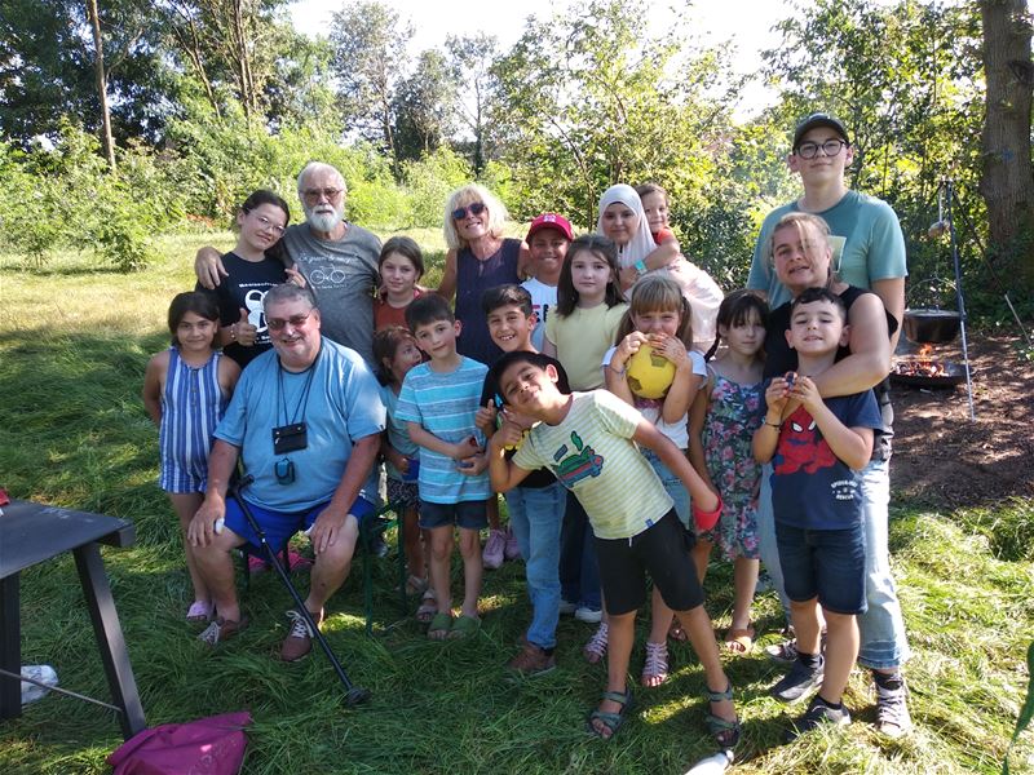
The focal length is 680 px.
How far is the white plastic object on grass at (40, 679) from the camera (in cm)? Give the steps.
Edge pixels: (34, 664), (34, 702)
Physical size ≈ 16.0 cm
Apparent size = 702 − 664 = 38 px
Distance = focal length × physical size ÷ apparent size = 680 × 16.0 ÷ 38 = 286.3 cm
